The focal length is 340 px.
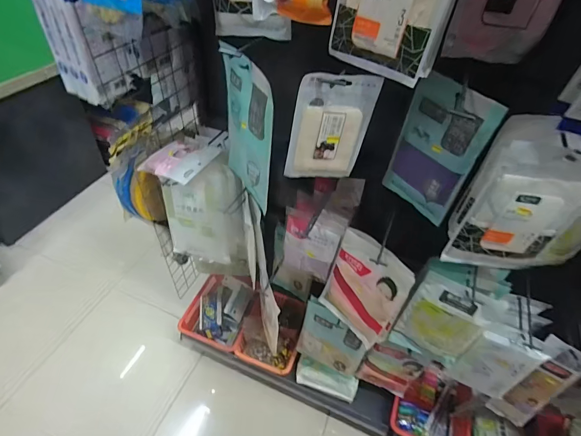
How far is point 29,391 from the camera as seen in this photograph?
148.1cm

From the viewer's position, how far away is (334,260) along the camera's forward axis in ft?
2.895

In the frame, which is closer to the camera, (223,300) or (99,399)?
(223,300)

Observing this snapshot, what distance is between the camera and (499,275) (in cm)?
76.9

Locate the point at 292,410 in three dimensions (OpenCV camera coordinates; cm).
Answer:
(0.7, 75.4, 132.8)

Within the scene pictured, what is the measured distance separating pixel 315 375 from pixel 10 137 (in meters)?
1.844

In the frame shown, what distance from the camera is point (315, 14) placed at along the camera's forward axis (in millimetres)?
501

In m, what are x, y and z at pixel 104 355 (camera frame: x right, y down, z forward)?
(-0.953, 0.705, 1.737)

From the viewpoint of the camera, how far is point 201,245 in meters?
1.013

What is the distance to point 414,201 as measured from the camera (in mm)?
745

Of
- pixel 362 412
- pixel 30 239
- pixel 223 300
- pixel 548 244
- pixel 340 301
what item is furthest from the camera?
pixel 30 239

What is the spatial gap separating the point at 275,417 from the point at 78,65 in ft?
4.318

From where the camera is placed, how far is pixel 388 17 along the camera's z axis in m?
0.448

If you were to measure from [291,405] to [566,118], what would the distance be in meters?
1.299

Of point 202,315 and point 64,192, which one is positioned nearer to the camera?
point 202,315

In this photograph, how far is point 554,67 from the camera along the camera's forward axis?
57.0 centimetres

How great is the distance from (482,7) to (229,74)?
0.454 m

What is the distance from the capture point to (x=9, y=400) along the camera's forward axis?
1.437 metres

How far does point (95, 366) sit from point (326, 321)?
4.454 feet

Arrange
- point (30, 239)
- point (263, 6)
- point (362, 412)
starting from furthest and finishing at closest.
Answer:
point (30, 239) > point (362, 412) > point (263, 6)

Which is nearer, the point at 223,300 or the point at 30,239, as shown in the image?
the point at 223,300

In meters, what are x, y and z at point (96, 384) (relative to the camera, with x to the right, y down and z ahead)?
(-0.972, 0.837, 1.699)

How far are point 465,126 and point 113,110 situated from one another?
2.138m
